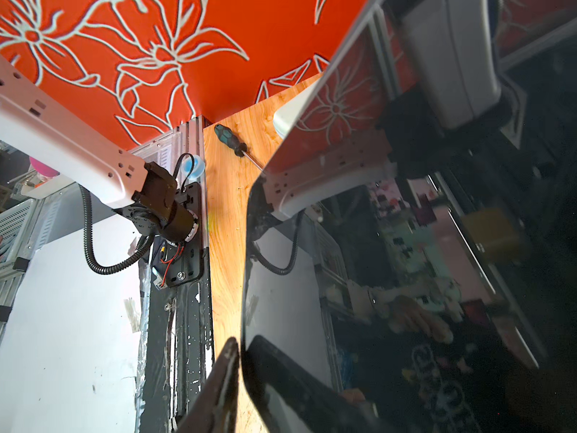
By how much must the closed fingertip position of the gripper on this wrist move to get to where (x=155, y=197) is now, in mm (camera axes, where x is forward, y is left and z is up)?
(239, 185, 75)

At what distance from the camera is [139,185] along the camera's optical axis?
1.008 feet

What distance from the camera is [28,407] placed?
391mm

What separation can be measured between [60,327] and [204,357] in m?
0.34

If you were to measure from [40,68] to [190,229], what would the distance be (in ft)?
1.48

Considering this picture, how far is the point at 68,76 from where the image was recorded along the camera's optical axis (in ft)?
1.56

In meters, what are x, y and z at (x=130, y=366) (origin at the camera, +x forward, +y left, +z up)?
(0.372, 0.254, -0.223)

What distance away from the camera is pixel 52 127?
22.5 centimetres

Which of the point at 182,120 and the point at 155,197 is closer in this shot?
the point at 155,197

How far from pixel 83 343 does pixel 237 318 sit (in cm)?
30.7

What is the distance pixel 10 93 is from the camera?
0.20 metres

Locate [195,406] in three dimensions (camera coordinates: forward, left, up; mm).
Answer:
(63, 25, -47)

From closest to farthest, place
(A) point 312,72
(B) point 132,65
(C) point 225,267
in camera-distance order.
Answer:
1. (C) point 225,267
2. (B) point 132,65
3. (A) point 312,72

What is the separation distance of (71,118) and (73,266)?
16.40 inches

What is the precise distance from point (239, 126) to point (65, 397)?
1.871ft

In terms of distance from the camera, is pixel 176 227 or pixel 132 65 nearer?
pixel 176 227

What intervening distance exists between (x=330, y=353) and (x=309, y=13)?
598 millimetres

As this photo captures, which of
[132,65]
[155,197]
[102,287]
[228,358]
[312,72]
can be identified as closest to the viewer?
[228,358]

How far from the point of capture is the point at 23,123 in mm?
206

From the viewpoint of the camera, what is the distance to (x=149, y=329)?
38.9 centimetres

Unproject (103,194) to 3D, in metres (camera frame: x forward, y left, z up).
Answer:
(0.288, 0.235, 0.026)

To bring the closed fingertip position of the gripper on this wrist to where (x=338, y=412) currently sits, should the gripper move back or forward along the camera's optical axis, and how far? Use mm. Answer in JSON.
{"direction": "back", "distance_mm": 33}

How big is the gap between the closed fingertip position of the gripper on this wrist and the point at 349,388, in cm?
13.0

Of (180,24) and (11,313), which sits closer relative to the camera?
(180,24)

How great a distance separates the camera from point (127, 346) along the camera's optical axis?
387 mm

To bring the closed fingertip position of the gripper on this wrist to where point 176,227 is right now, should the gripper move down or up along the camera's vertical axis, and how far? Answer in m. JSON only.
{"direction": "up", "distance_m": 0.031}

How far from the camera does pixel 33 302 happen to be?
0.49m
